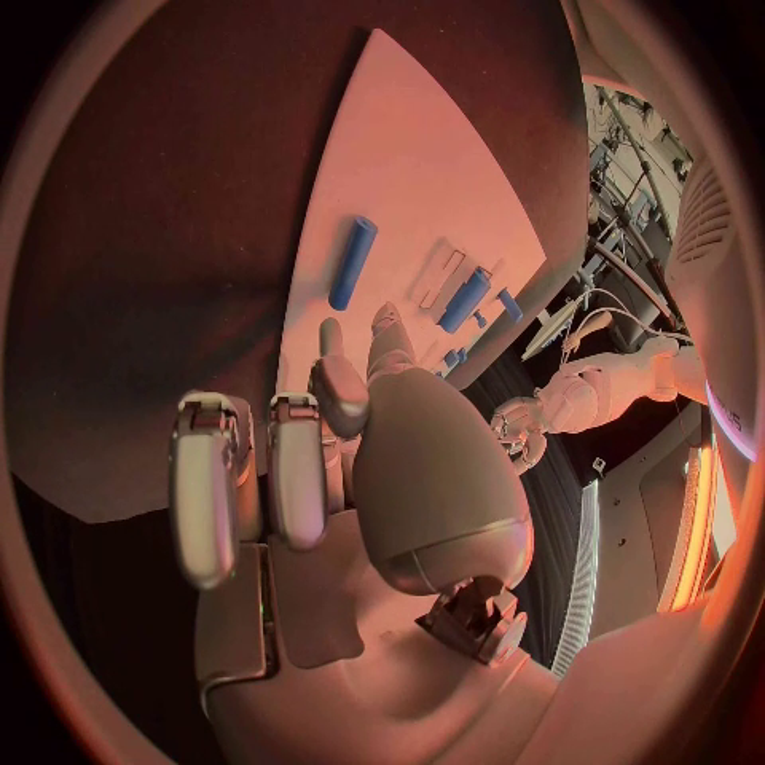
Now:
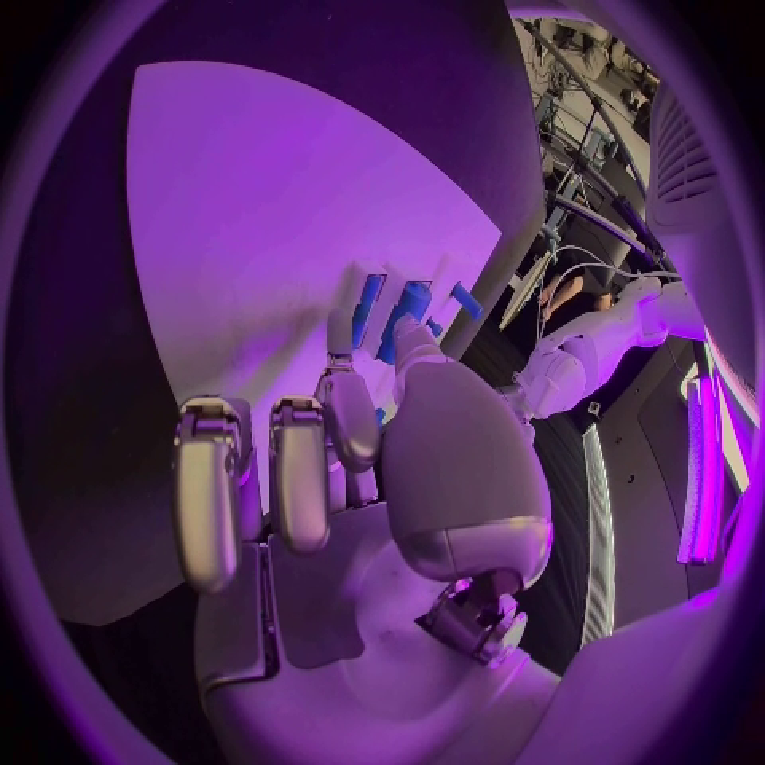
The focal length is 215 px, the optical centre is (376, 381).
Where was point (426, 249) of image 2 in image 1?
[490, 248]
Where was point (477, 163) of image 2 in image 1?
[539, 193]
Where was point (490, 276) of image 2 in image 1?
[529, 294]
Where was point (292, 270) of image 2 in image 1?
[410, 220]
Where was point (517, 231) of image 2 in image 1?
[557, 264]
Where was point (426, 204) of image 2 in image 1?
[499, 213]
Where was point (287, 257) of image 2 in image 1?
[411, 208]
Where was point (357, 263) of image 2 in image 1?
[447, 237]
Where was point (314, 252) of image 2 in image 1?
[426, 214]
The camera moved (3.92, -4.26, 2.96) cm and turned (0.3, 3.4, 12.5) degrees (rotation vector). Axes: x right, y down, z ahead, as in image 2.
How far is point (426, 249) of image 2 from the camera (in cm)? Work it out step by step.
Same point in image 1: (490, 248)
Lens distortion: too large to triangulate
Estimated depth: about 17.2 cm
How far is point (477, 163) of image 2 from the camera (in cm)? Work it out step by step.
Same point in image 1: (539, 193)
Lens distortion: too large to triangulate
Estimated depth: about 14.2 cm
